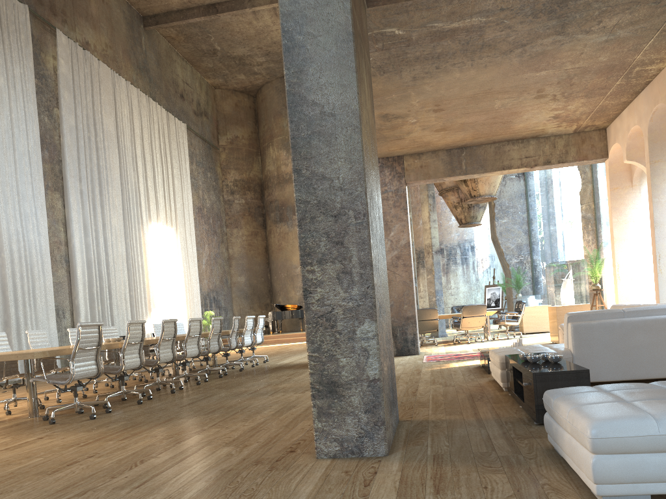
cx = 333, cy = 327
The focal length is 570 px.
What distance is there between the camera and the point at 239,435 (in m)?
4.47

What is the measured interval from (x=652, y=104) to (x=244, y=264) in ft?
65.4

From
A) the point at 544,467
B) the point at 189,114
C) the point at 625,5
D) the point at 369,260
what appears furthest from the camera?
the point at 189,114

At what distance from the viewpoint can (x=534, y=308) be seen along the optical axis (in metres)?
14.9

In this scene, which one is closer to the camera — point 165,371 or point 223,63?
point 165,371

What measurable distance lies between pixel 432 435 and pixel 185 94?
2197 cm

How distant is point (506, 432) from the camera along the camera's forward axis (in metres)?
3.82

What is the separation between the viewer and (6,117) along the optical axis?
12369 mm

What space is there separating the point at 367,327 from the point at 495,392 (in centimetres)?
260

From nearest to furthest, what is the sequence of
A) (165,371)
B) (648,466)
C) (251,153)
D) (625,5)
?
(648,466) < (625,5) < (165,371) < (251,153)

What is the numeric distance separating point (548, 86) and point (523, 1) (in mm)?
2572

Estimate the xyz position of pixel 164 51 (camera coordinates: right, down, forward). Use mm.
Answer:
(-6156, -10081, 20928)

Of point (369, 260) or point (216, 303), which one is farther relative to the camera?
point (216, 303)

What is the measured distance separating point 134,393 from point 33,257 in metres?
7.66

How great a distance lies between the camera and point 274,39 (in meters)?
21.7

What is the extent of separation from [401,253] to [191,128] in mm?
15175

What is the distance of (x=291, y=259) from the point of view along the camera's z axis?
25354mm

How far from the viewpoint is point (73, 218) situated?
14444mm

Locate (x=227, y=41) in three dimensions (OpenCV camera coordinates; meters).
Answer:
(-3.99, -10.77, 21.55)

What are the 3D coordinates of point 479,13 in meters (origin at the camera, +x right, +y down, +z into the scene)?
(1.50, -3.22, 5.86)

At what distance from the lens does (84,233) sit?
14.9 m

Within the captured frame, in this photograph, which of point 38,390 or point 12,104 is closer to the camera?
point 38,390

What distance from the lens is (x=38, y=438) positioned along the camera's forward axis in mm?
5099
